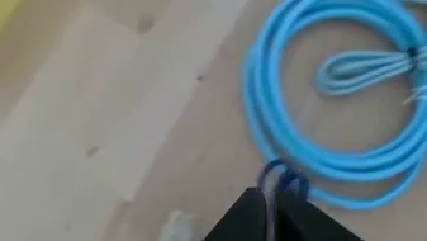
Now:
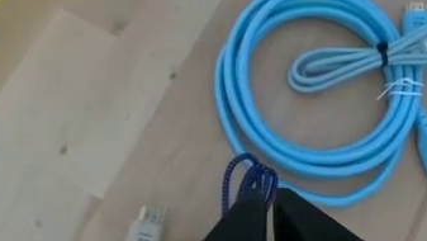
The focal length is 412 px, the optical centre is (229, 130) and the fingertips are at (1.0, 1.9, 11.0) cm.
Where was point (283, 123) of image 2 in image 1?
[310, 127]
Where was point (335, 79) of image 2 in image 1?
[364, 83]
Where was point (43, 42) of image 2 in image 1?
[68, 40]
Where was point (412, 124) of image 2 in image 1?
out of view
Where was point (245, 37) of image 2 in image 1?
[276, 37]
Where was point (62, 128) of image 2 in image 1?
[89, 130]
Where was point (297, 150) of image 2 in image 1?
[324, 154]
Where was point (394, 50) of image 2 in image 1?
[425, 54]
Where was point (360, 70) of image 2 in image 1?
[390, 74]
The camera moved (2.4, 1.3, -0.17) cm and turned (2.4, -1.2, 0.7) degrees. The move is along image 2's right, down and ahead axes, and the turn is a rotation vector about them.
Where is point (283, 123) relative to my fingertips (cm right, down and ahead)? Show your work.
Match in image 1: (310, 127)
Lens distortion: small
With the camera's turn undone = (310, 127) rotated by (-2.4, 1.2, -0.7) degrees = (319, 143)
Disparity in x = 319 - 283 = 36 px
Pixels from centre = 319 - 229 = 90 px
Depth = (focal length * move right - pixels from centre * move ahead) / disparity = (412 * 2.4 - 90 * (-0.17)) / 36 = (988.8 - (-15.3)) / 36 = 1004.1 / 36 = 27.9 cm
Right of the camera = (x - centre x) * depth / focal length = (283 - 229) * 27.9 / 412 = 3.7 cm
Down from the camera = (y - centre y) * depth / focal length = (123 - 130) * 27.9 / 412 = -0.5 cm
From the fingertips = (right, down, depth) - fingertips = (3.7, -0.5, 27.9) - (1.0, 1.9, 11.0) = (2.7, -2.4, 16.9) cm
Between the fingers? no
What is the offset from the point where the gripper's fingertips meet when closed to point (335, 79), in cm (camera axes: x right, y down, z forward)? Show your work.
Match in image 1: (364, 83)
Lens distortion: small
With the camera's turn undone = (364, 83) rotated by (-2.4, 1.2, -0.7) degrees = (373, 98)
Disparity in x = 373 - 335 = 38 px
Pixels from centre = 373 - 229 = 144 px
Depth = (focal length * move right - pixels from centre * move ahead) / disparity = (412 * 2.4 - 144 * (-0.17)) / 38 = (988.8 - (-24.48)) / 38 = 1013.28 / 38 = 26.7 cm
Right of the camera = (x - centre x) * depth / focal length = (335 - 229) * 26.7 / 412 = 6.9 cm
Down from the camera = (y - centre y) * depth / focal length = (79 - 130) * 26.7 / 412 = -3.3 cm
From the fingertips = (right, down, depth) - fingertips = (6.9, -3.3, 26.7) - (1.0, 1.9, 11.0) = (5.9, -5.2, 15.7) cm
Between the fingers? no
